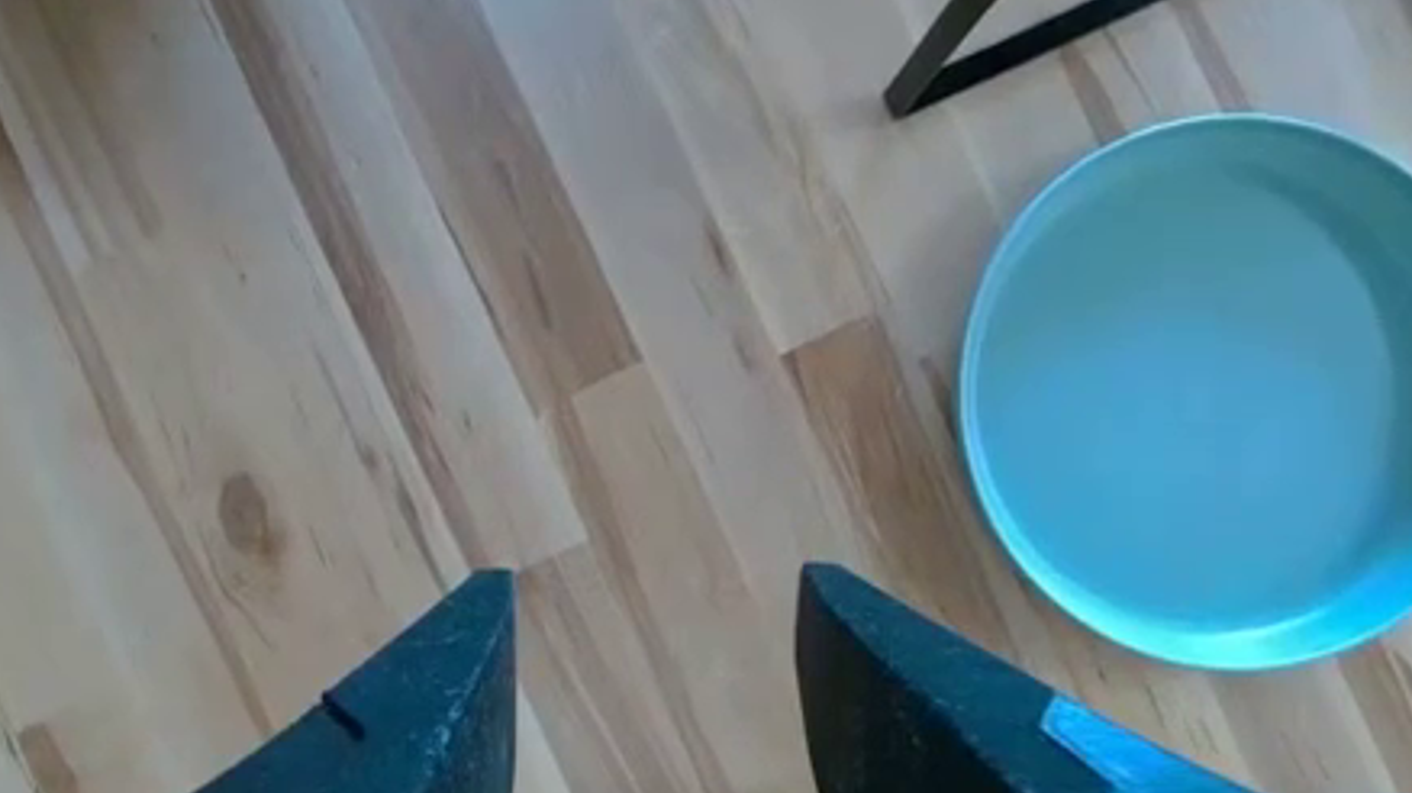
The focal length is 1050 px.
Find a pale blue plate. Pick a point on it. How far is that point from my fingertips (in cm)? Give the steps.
Where the fingertips would meet: at (667, 613), depth ≈ 10.9 cm
Pale blue plate: at (1236, 381), depth ≈ 36.9 cm
Forward = object depth − fingertip depth = 36.9 − 10.9 = 26.0 cm
Right of the fingertips ≈ 22.7 cm
Down from the fingertips ≈ -3.7 cm
Straight-line distance = √(forward² + right² + down²) = √(26.0² + 22.7² + (-3.7)²) = 34.7 cm
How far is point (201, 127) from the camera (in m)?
0.378
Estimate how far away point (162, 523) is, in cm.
37.8
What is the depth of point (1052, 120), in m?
0.371
